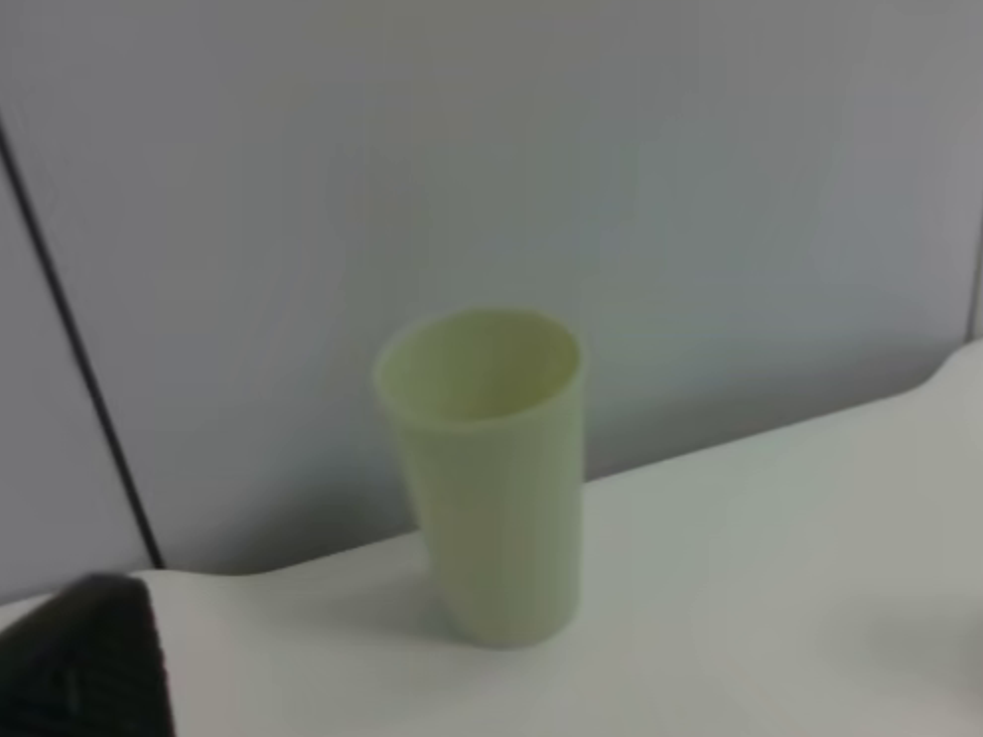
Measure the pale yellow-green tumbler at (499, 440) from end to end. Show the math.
Actual size: about 12.9 cm
Opposite edges: (459, 312), (559, 628)
Size in pixels = sqrt((559 - 459)^2 + (628 - 312)^2) = 331 px
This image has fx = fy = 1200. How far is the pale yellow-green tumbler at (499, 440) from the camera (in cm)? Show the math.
Depth = focal length * actual size / size in pixels = 1200 * 12.9 / 331 = 46.8 cm
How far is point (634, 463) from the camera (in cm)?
61.3
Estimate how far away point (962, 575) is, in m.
0.508
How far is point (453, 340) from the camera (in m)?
0.455
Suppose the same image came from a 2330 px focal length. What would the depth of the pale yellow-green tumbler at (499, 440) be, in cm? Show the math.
Depth = focal length * actual size / size in pixels = 2330 * 12.9 / 331 = 90.8 cm
